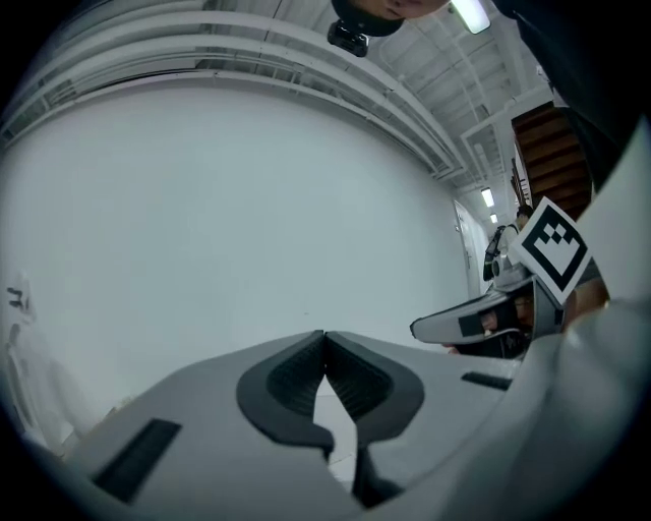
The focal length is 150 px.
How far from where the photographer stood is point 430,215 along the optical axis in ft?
5.29

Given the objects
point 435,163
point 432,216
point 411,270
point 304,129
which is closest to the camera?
point 304,129

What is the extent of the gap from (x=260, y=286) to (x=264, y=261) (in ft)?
0.37

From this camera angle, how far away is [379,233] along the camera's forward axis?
1044 millimetres

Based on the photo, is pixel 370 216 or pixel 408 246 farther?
pixel 408 246

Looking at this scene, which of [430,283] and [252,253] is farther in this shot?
[430,283]

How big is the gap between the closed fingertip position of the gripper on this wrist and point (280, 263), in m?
0.61

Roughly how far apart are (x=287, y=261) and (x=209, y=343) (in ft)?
1.59

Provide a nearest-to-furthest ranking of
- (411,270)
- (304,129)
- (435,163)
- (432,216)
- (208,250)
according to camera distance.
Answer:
1. (208,250)
2. (304,129)
3. (411,270)
4. (432,216)
5. (435,163)

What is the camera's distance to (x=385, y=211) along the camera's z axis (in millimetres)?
1127

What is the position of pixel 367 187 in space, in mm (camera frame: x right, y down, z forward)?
(313, -542, 1071)

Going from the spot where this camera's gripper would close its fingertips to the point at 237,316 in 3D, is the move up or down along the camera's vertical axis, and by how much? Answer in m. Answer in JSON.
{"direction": "down", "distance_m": 0.180}

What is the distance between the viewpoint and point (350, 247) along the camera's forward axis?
88.7 centimetres

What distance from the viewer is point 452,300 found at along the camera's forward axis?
1593 mm

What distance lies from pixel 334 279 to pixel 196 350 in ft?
2.32

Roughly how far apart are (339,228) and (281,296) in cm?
49.0

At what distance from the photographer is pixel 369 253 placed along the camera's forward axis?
3.148 ft

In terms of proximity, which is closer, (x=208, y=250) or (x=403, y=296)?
(x=208, y=250)

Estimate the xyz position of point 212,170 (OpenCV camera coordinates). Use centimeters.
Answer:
(-54.0, -42.4, 56.8)

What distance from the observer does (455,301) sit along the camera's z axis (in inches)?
65.15

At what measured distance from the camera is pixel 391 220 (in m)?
1.14

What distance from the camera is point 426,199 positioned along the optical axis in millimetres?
1645

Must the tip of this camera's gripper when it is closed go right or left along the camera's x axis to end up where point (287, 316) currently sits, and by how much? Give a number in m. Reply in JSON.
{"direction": "left", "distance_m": 0.181}

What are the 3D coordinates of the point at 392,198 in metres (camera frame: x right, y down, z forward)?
(0.570, -0.526, 1.215)

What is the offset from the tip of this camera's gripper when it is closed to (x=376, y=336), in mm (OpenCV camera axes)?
(311, 428, 769)

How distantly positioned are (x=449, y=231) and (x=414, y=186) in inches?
39.25

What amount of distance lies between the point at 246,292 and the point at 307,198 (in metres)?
0.56
